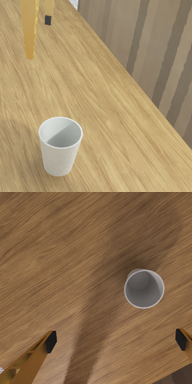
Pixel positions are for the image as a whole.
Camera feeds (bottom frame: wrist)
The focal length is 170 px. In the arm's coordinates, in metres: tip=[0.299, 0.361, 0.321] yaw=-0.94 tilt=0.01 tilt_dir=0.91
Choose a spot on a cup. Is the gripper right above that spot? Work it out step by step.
Cup: pixel (143, 288)
Going straight down, the gripper lands at: (116, 267)
Offset right in the image: about 0.073 m
Offset up in the image: about -0.054 m
Image right, in the arm's axes = (cos(yaw), sin(yaw)) = (cos(-0.94), sin(-0.94)) = (0.590, -0.808)
Image up, in the arm's axes = (-sin(yaw), cos(yaw)) = (0.808, 0.590)
Move = offset right * image right + offset up * image up = 0.073 * (0.590, -0.808) + (-0.054) * (0.808, 0.590) = (-0.001, -0.091) m
Target = tip + move = (0.299, 0.361) + (-0.001, -0.091) = (0.298, 0.270) m
Distance to move = sqrt((-0.001)^2 + (-0.091)^2) = 0.091 m
Lined up (within 0.02 m)? 0.091 >= 0.02, so no
